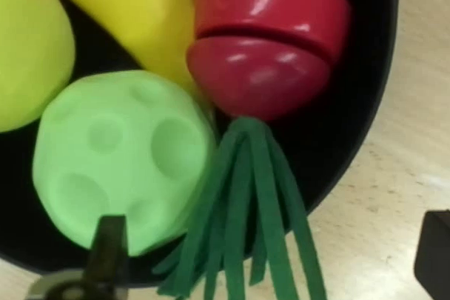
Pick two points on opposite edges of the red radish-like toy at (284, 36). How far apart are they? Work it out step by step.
Real size ≈ 4.7 cm
Opposite edges: (196, 36), (346, 36)
Size in pixels = 346 - 196 = 150 px
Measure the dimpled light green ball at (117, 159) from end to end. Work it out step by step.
Real size ≈ 5.5 cm
Opposite edges: (38, 133), (199, 187)
Size in pixels = √((199 - 38)² + (187 - 133)²) = 170 px
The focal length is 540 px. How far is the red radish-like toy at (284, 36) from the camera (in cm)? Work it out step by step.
Depth = focal length · real size / size in pixels = 540 · 4.7 / 150 = 16.9 cm
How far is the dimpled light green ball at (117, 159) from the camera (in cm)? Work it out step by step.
Depth = focal length · real size / size in pixels = 540 · 5.5 / 170 = 17.5 cm
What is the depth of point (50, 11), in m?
0.177
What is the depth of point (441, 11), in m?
0.215
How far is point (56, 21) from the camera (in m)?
0.180
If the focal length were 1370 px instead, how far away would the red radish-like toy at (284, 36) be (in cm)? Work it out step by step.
Depth = focal length · real size / size in pixels = 1370 · 4.7 / 150 = 42.9 cm
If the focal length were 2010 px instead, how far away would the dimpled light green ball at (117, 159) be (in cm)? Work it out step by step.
Depth = focal length · real size / size in pixels = 2010 · 5.5 / 170 = 65.0 cm
